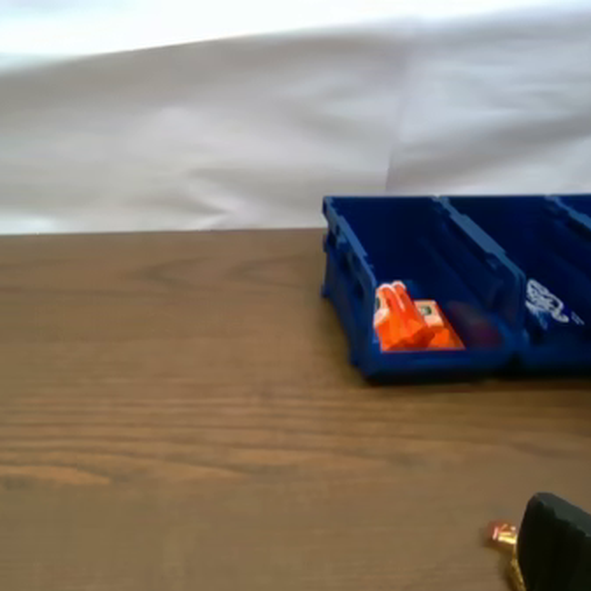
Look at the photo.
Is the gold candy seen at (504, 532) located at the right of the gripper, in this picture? Yes.
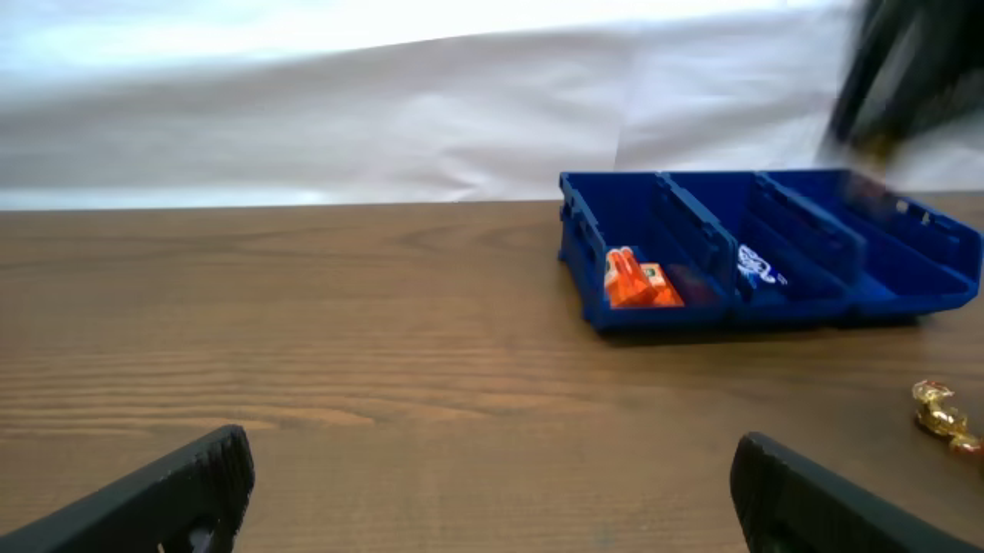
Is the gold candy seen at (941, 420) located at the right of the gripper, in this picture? Yes.
